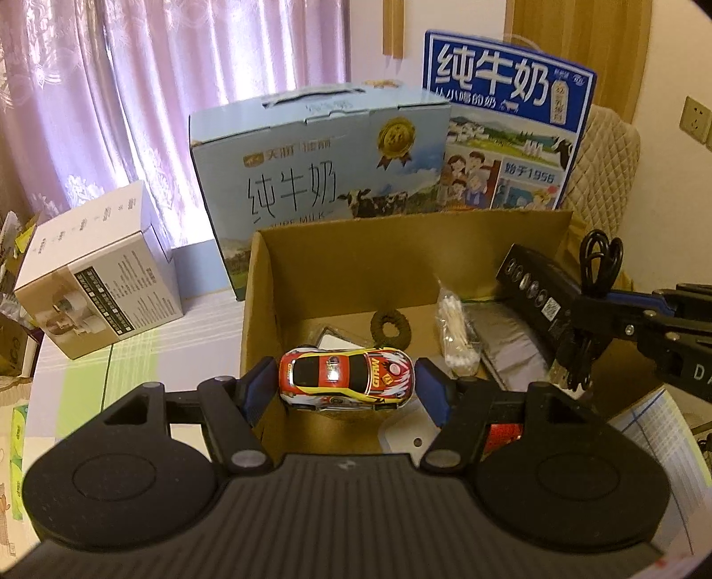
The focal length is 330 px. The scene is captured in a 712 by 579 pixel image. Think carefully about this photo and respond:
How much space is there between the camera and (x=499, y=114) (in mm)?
344

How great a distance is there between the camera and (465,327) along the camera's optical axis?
0.30 meters

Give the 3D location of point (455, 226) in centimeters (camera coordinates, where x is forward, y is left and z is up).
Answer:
(29.2, -9.9, 5.3)

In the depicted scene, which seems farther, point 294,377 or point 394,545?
point 294,377

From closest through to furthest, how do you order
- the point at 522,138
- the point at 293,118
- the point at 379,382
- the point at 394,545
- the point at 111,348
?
the point at 394,545, the point at 379,382, the point at 293,118, the point at 111,348, the point at 522,138

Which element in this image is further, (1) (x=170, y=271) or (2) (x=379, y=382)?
(1) (x=170, y=271)

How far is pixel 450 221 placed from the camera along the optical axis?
0.940 ft

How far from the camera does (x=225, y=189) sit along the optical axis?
0.28 m

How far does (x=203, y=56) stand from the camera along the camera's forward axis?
2.829 feet

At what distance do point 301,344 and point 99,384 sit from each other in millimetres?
249

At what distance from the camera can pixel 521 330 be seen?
0.29 m

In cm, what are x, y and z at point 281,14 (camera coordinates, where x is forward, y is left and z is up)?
(82.8, 22.0, 90.3)

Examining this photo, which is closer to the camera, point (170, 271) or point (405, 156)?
point (405, 156)

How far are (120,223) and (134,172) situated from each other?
1.00 m

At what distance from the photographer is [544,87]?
0.979 ft

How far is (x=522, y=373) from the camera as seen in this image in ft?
0.85

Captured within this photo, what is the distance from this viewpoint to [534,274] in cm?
28.0

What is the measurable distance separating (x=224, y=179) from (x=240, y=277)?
0.400ft

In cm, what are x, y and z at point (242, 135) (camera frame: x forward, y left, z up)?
(25.1, 8.9, 12.5)

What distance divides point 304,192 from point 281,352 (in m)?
0.15

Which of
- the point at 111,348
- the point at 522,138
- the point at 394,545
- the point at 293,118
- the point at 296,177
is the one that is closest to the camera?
the point at 394,545

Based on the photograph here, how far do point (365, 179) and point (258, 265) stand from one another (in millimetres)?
157

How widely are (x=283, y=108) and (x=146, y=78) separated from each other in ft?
3.19
